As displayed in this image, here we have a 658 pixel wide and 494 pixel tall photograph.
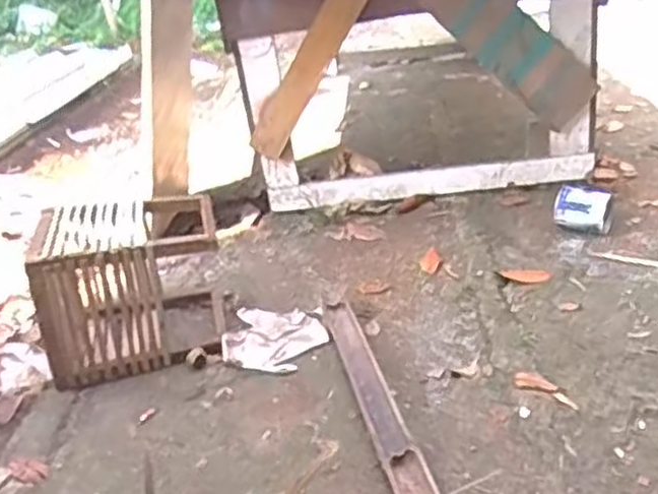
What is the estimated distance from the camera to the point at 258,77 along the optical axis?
208.9 centimetres

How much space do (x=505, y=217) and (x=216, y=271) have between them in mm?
794

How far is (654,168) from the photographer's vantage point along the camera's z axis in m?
2.21

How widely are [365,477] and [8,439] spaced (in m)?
0.71

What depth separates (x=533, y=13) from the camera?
195.6 cm

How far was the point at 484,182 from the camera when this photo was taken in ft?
7.13

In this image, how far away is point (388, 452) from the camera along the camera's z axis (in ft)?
3.97

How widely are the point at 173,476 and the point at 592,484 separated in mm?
673

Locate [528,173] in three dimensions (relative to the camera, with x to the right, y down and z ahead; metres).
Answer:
(0.581, -0.215, 2.153)

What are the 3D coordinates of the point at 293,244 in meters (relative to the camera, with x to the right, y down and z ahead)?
(-0.097, -0.007, 2.055)

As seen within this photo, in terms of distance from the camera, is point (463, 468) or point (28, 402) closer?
point (463, 468)

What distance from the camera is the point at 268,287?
185.6 centimetres

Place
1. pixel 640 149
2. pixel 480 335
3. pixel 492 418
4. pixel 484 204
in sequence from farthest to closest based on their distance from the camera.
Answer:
pixel 640 149
pixel 484 204
pixel 480 335
pixel 492 418

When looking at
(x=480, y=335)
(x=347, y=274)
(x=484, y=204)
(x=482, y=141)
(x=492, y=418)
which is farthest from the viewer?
(x=482, y=141)

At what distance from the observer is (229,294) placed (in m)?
1.82

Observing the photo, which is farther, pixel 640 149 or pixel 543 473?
pixel 640 149

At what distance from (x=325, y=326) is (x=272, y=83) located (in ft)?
2.60

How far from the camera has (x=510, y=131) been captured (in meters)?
2.75

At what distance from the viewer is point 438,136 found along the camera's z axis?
2.79 m

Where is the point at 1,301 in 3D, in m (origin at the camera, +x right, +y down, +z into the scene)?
(-0.834, 0.138, 1.911)

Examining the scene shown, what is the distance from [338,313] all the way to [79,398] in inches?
22.33

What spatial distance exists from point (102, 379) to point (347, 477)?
606 mm

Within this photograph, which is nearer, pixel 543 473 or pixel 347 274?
pixel 543 473
